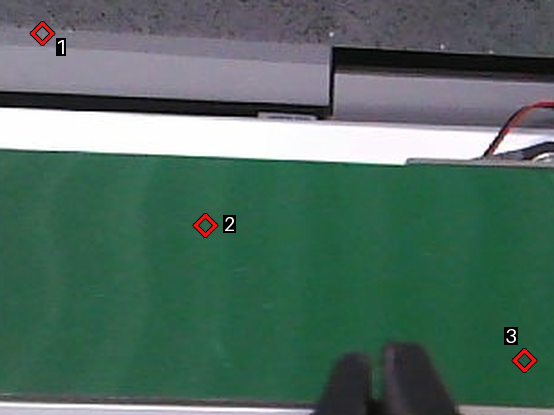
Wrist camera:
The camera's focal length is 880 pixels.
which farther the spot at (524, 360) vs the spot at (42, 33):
The spot at (42, 33).
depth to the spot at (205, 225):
13.4 inches.
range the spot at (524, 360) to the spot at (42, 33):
14.7 inches.
